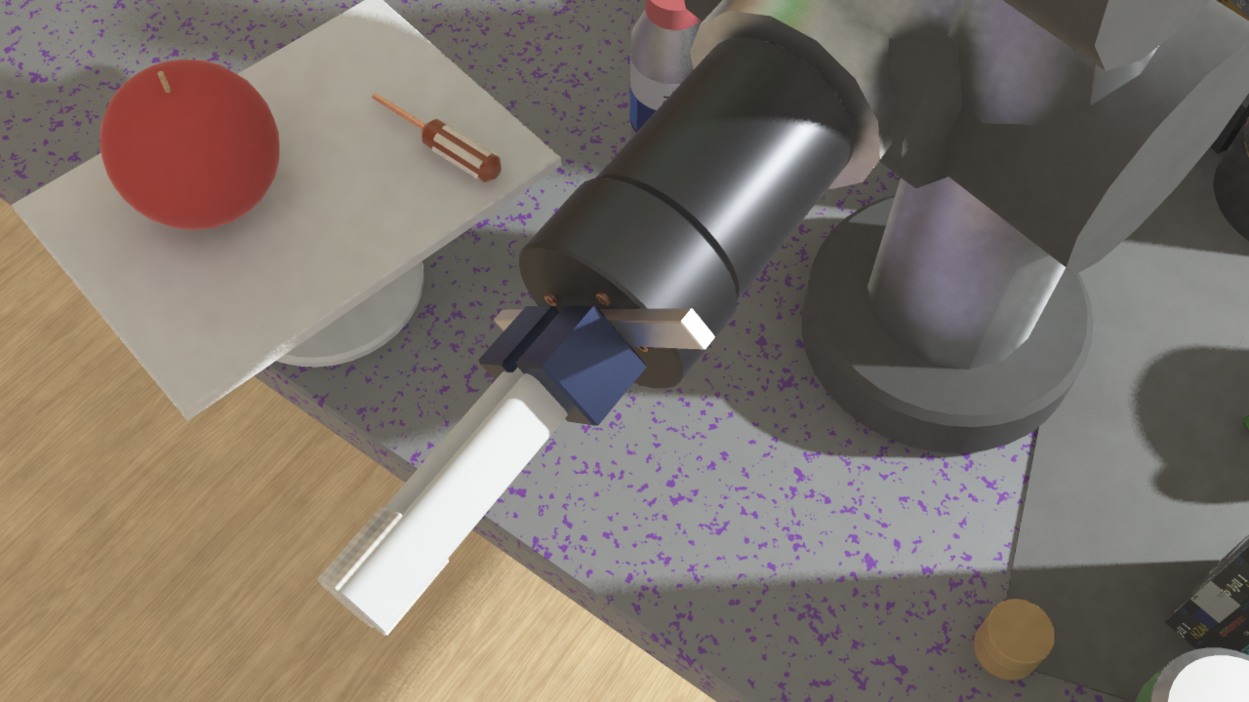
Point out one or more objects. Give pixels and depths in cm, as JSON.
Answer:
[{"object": "cylinder", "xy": [1014, 639], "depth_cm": 53.8}]

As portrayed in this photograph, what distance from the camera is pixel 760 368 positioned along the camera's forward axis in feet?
2.094

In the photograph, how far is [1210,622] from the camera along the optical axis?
1.774 ft

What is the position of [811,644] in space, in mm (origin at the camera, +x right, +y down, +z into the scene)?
(84, 132, 563)

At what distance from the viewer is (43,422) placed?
5.308 ft

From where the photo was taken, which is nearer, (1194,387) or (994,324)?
(994,324)

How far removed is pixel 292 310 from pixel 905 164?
0.270 m

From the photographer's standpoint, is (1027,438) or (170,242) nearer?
(170,242)

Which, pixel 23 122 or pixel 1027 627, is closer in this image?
pixel 1027 627

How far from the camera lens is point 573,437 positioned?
61.7 centimetres

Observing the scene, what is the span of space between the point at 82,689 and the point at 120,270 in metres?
1.052

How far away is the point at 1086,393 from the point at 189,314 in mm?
431

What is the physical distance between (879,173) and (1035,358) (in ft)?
0.515

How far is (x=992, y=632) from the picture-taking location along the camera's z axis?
53.9 cm

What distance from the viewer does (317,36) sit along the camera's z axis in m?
0.637

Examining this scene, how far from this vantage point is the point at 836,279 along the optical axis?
622 mm

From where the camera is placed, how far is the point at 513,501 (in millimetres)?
599

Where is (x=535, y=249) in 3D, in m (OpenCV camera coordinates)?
(-0.029, -0.033, 0.403)
